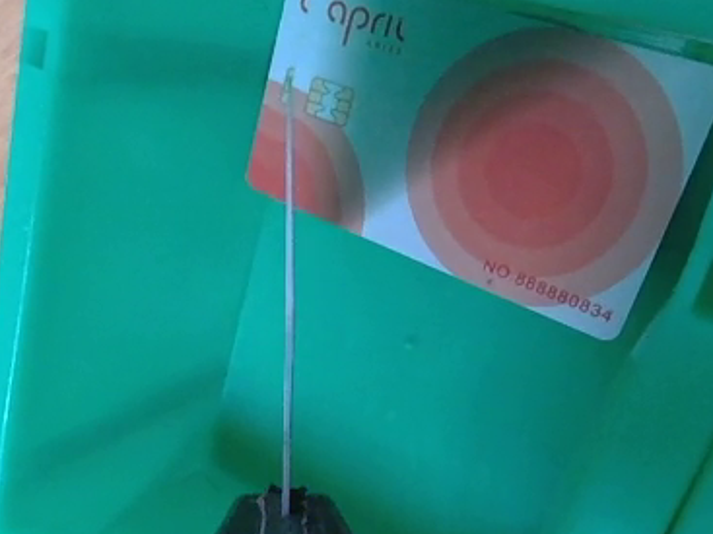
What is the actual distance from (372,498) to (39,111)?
0.428 ft

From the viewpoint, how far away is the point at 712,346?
0.086 meters

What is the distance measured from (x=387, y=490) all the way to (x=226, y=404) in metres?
0.053

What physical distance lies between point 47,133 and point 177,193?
40mm

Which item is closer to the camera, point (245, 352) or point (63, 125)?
point (63, 125)

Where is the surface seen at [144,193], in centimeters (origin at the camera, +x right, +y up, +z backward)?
(-4.4, 1.5, -15.6)

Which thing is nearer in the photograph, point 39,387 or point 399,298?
point 39,387

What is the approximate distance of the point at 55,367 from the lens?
15.3 cm

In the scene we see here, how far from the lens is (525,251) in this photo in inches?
6.24

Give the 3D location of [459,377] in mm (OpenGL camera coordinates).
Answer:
(24, -26, -185)

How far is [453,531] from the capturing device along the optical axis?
0.194m

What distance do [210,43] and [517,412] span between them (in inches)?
4.19

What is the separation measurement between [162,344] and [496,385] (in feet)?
0.262

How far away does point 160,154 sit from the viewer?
156 mm

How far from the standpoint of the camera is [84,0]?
0.124 m

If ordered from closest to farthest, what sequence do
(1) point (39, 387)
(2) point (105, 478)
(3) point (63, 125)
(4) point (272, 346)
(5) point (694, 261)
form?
1. (5) point (694, 261)
2. (3) point (63, 125)
3. (1) point (39, 387)
4. (2) point (105, 478)
5. (4) point (272, 346)

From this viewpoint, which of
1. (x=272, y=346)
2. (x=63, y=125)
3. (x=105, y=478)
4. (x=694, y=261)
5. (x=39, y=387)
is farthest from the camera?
(x=272, y=346)

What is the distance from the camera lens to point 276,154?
180 millimetres

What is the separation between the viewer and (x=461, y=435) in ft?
0.615

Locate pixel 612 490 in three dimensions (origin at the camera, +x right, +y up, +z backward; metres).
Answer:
(0.030, -0.026, -0.094)

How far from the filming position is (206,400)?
21.4 centimetres

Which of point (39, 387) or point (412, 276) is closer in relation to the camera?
point (39, 387)

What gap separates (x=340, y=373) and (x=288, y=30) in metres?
0.087
